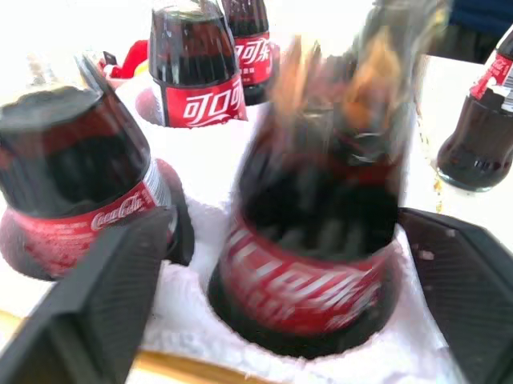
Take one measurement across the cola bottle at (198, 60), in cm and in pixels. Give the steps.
True size: about 4.6 cm
Opposite edges: (149, 68), (234, 55)
Size in pixels = sqrt((234 - 149)^2 + (68 - 55)^2) = 86 px
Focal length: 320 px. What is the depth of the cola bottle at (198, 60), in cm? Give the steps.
Depth = focal length * true size / size in pixels = 320 * 4.6 / 86 = 17.1 cm
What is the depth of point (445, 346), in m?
0.079
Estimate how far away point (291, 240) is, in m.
0.080
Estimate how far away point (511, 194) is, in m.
0.278
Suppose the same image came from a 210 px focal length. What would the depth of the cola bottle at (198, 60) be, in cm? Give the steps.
Depth = focal length * true size / size in pixels = 210 * 4.6 / 86 = 11.2 cm
